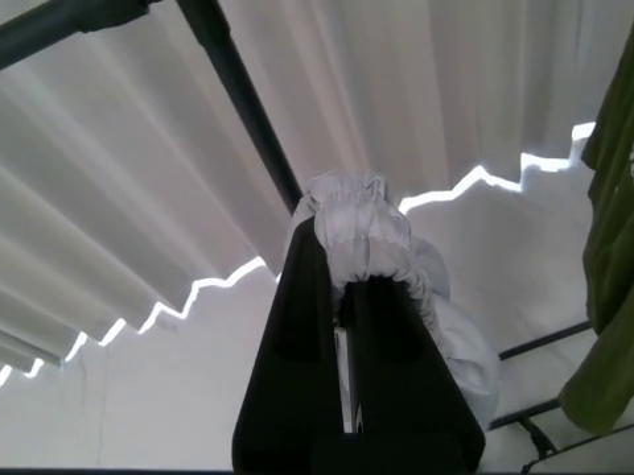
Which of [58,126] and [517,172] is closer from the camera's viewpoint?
[58,126]

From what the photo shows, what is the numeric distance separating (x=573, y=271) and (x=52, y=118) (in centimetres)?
139.5

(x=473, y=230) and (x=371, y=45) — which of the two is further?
(x=473, y=230)

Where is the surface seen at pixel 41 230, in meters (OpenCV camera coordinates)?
(-0.770, -0.020, 1.149)

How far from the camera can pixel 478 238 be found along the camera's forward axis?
136.3cm

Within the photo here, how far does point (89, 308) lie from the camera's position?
1440mm

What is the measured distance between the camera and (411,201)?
1477 millimetres

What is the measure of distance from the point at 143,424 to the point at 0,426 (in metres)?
0.614

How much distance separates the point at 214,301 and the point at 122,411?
18.33 inches

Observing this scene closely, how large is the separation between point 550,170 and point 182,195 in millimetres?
1166

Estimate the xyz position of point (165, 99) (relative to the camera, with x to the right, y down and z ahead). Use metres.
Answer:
(-0.356, -0.325, 0.989)

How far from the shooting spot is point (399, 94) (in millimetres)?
1133

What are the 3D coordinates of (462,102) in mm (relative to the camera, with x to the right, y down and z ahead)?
(402, -374, 1204)

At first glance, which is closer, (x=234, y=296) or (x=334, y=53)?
(x=334, y=53)

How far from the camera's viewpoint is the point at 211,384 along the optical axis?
1.338 m

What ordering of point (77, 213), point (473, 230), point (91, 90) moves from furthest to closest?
point (473, 230)
point (77, 213)
point (91, 90)

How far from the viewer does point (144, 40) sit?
0.878 meters

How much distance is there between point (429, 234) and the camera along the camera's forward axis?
1.407m

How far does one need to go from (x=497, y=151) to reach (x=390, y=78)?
494 millimetres

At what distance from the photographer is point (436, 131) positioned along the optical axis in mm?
1258

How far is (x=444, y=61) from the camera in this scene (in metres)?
1.082

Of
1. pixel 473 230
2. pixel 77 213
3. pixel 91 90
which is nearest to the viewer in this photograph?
pixel 91 90

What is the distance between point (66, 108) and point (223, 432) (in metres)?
0.959
